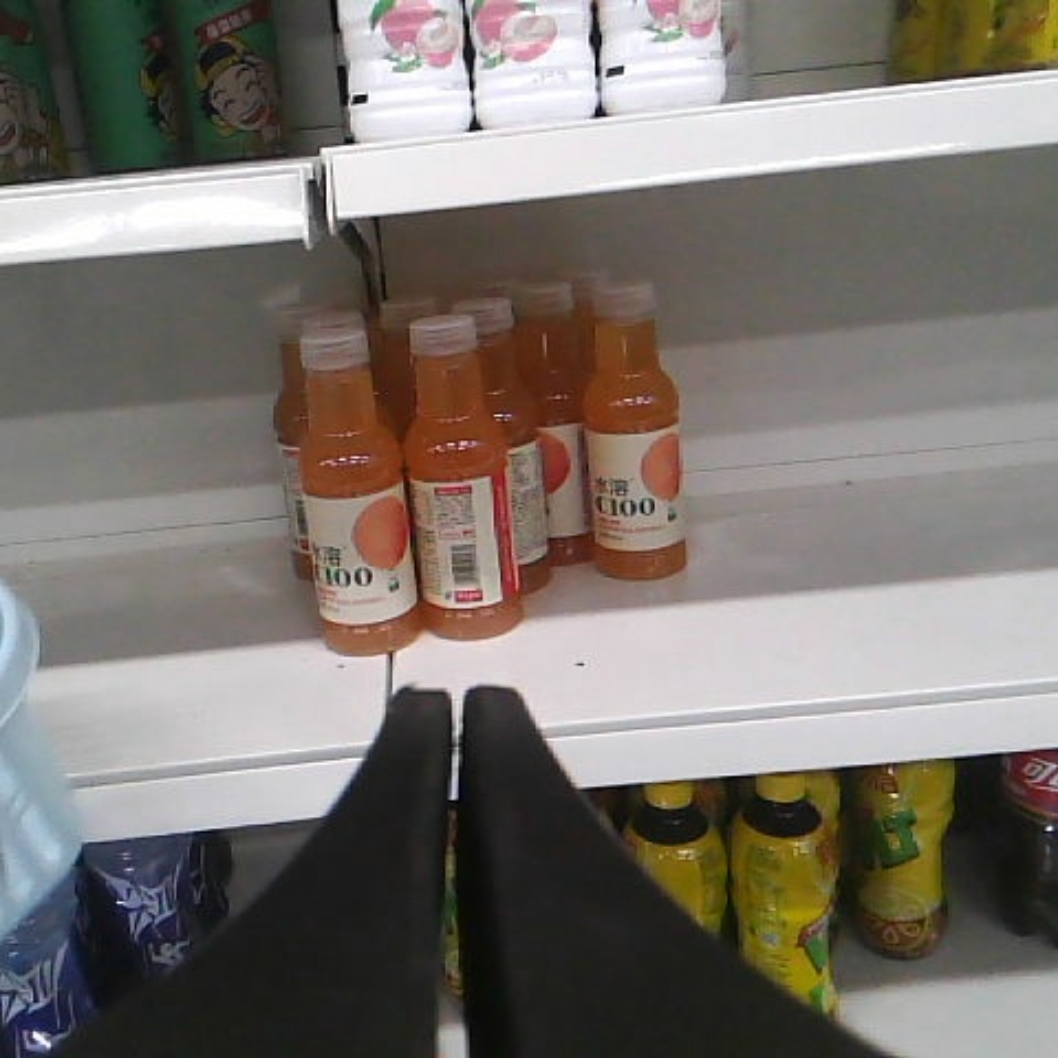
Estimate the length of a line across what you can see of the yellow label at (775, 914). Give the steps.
True size ≈ 5.4 cm
Edge pixels: (739, 915), (830, 913)
Apparent size = √((830 - 739)² + (915 - 913)²) = 91 px
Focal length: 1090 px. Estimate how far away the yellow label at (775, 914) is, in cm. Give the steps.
Distance = focal length × true size / apparent size = 1090 × 5.4 / 91 = 64.7 cm
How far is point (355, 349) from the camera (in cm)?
63.2
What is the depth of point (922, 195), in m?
0.817
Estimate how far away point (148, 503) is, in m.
0.881
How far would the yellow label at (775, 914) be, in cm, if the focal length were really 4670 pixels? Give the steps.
Distance = focal length × true size / apparent size = 4670 × 5.4 / 91 = 277.1 cm
